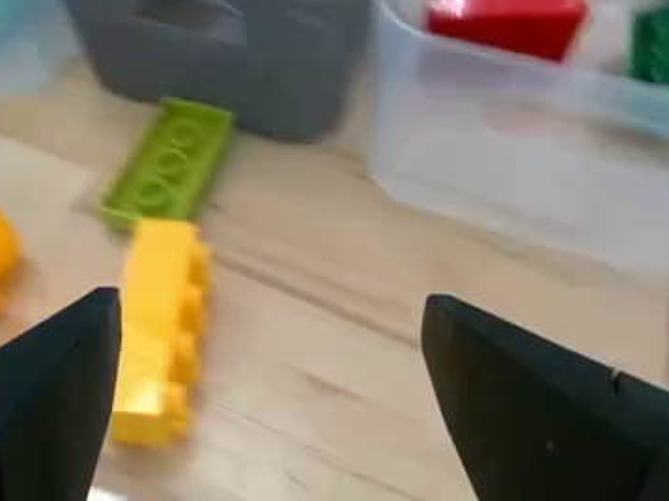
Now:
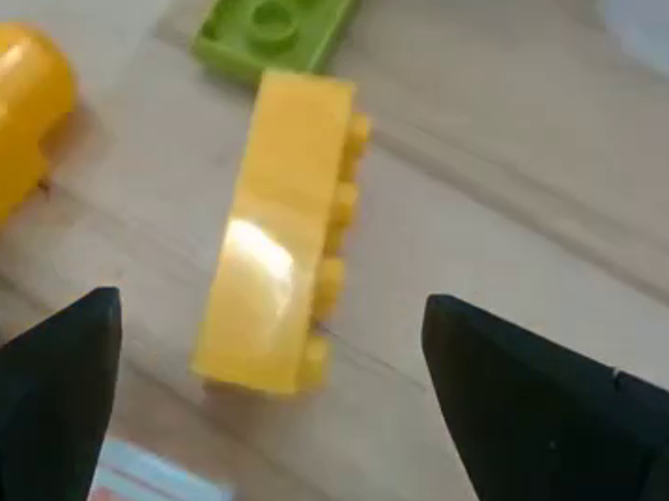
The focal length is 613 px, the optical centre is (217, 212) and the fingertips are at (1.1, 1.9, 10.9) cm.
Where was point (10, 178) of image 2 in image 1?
out of view
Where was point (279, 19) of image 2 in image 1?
[158, 191]
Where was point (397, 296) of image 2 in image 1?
[244, 368]
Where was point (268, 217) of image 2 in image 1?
[141, 312]
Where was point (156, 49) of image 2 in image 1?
[74, 217]
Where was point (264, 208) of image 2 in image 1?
[139, 306]
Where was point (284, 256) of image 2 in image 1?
[152, 334]
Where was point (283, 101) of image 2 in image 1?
[150, 237]
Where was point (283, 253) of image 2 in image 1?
[151, 332]
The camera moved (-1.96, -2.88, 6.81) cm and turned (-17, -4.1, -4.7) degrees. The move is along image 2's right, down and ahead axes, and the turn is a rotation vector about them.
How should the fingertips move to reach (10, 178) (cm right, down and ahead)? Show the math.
Match in image 1: out of view, so can't triangulate
Depth by eye ≈ 14.5 cm
Right of the camera = (x - centre x) * depth / focal length = (10 - 217) * 14.5 / 613 = -4.9 cm
Down from the camera = (y - centre y) * depth / focal length = (178 - 212) * 14.5 / 613 = -0.8 cm
Offset = (right, down, depth) - fingertips = (-4.9, -0.8, 14.5) - (1.1, 1.9, 10.9) = (-6.0, -2.7, 3.6) cm
Between the fingers? no
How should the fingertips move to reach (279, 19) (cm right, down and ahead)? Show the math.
Match in image 1: (158, 191)
Lens distortion: small
Corrected for the turn = (158, 191) rotated by (17, 4.1, 4.7) degrees = (210, -1)
Disparity in x = 210 - 279 = -69 px
Pixels from centre = 210 - 217 = -7 px
Depth = (focal length * move right - pixels from centre * move ahead) / disparity = (613 * (-1.96) - (-7) * 6.81) / (-69) = (-1201.48 - (-47.67)) / (-69) = -1153.81 / (-69) = 16.7 cm
Right of the camera = (x - centre x) * depth / focal length = (279 - 217) * 16.7 / 613 = 1.7 cm
Down from the camera = (y - centre y) * depth / focal length = (19 - 212) * 16.7 / 613 = -5.3 cm
Offset = (right, down, depth) - fingertips = (1.7, -5.3, 16.7) - (1.1, 1.9, 10.9) = (0.6, -7.2, 5.8) cm
Between the fingers? no
